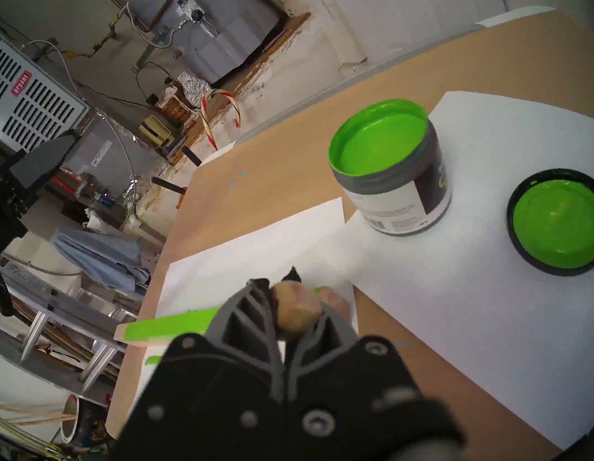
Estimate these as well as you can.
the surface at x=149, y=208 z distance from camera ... 50.1 inches
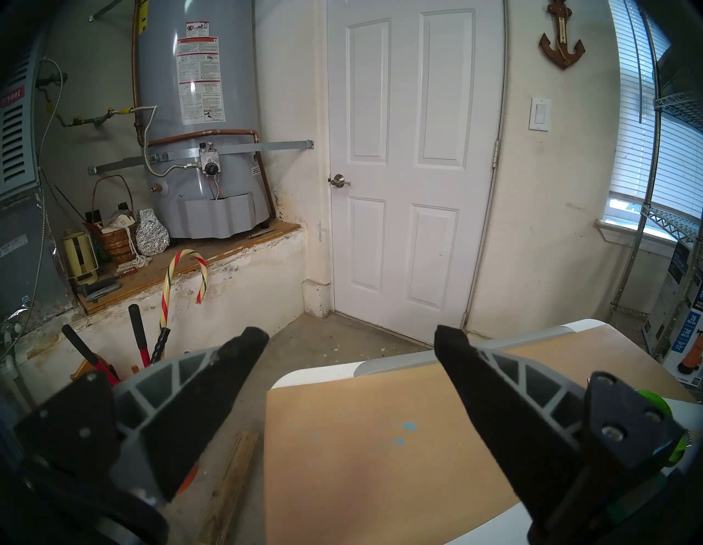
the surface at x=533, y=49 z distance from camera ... 28.9 inches
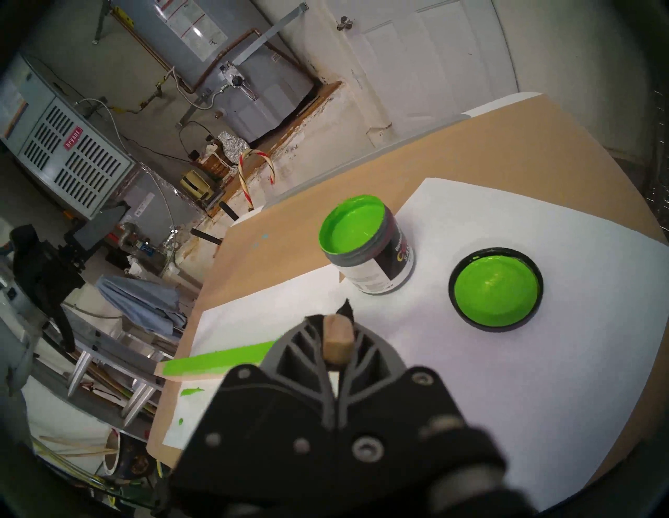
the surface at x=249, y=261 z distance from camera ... 17.6 inches
